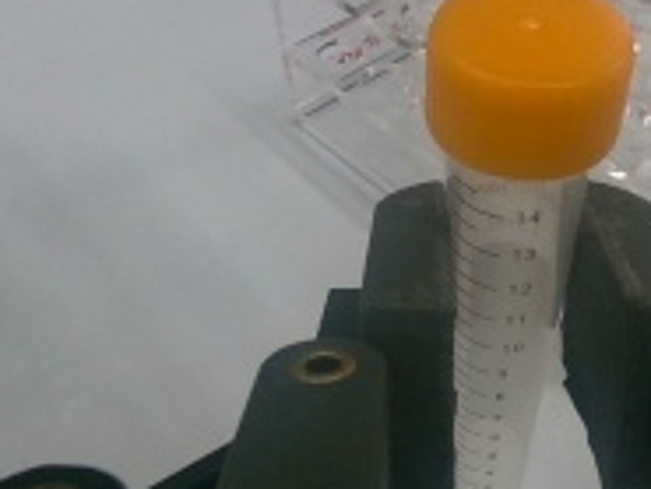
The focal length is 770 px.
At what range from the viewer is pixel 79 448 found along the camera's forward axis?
22.3 cm

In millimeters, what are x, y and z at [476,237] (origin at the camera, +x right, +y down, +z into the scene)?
(17, -1, 85)

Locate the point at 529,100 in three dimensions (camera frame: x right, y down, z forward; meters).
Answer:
(0.018, -0.013, 0.067)

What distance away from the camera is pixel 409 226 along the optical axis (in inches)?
3.56

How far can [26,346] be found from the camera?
24.9 centimetres

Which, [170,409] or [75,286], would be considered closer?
[170,409]

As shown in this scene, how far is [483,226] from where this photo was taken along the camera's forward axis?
0.272 feet

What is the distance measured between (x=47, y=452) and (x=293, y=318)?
0.077 metres

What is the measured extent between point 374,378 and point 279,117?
24.9 cm

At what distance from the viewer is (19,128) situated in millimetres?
322

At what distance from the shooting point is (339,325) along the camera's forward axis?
88 millimetres

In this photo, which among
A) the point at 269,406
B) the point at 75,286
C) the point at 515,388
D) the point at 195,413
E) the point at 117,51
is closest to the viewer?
the point at 269,406

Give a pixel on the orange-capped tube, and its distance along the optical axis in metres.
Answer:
(519, 272), 0.086 metres

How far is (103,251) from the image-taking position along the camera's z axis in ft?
0.892

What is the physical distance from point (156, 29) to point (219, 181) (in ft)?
0.351

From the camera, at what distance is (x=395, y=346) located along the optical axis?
0.076 m

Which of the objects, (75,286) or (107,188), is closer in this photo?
(75,286)
